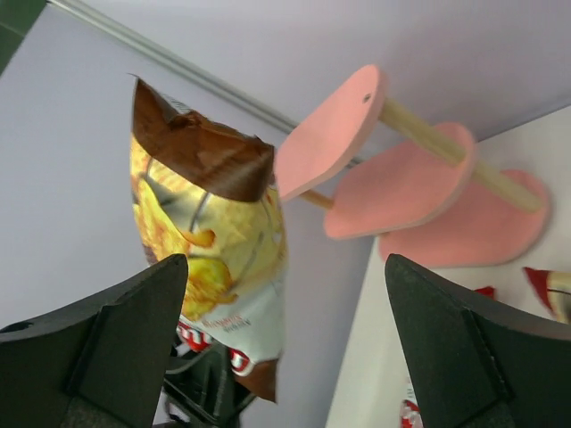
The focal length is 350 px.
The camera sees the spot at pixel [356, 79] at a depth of 512 mm.
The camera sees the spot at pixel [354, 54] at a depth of 648 mm.
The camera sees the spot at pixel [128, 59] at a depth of 802 mm.
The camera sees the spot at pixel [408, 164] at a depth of 604 mm.
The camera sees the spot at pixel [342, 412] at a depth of 783 mm.
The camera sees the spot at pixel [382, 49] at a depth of 620 mm.
